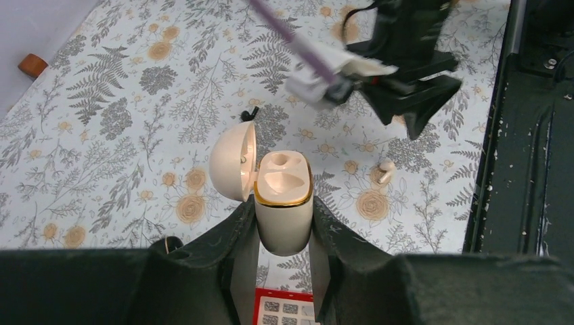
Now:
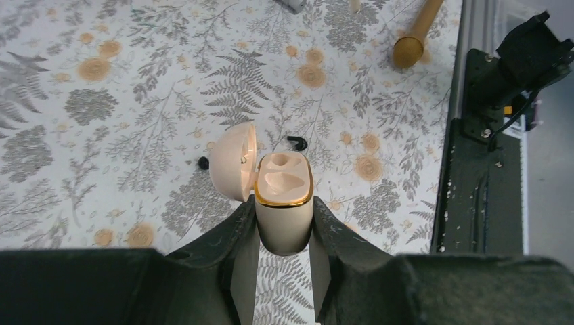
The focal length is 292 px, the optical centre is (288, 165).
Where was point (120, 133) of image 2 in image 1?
[179, 98]
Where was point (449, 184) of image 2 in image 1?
[501, 122]
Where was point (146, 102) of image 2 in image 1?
[199, 71]
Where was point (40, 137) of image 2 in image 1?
[124, 106]
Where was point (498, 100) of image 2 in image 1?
[568, 25]
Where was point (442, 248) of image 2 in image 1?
[490, 188]
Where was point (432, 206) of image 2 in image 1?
[479, 145]
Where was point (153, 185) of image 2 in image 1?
[205, 137]
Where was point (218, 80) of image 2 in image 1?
[258, 46]
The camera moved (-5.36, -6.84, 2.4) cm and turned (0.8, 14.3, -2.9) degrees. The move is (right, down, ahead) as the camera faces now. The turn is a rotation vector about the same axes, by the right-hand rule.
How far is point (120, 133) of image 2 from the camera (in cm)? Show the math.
In image 1: (179, 98)
Lens distortion: small
Corrected for the turn = (179, 98) rotated by (-0.8, -14.3, 2.9) degrees = (90, 85)
Parallax in y = 85 - 133 = -48 px
Pixels from centre = 85 - 165 = -80 px
Depth = (focal length · move down - pixels from centre · move ahead) / parallax = (292 · (-6.84) - (-80) · 2.4) / (-48) = (-1997.28 - (-192)) / (-48) = -1805.28 / (-48) = 37.6 cm
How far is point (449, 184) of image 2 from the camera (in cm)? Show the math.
In image 1: (501, 122)
Lens distortion: small
Corrected for the turn = (501, 122) rotated by (-0.8, -14.3, 2.9) degrees = (406, 139)
Parallax in y = 139 - 184 = -45 px
Pixels from centre = 139 - 165 = -26 px
Depth = (focal length · move down - pixels from centre · move ahead) / parallax = (292 · (-6.84) - (-26) · 2.4) / (-45) = (-1997.28 - (-62.4)) / (-45) = -1934.88 / (-45) = 43.0 cm
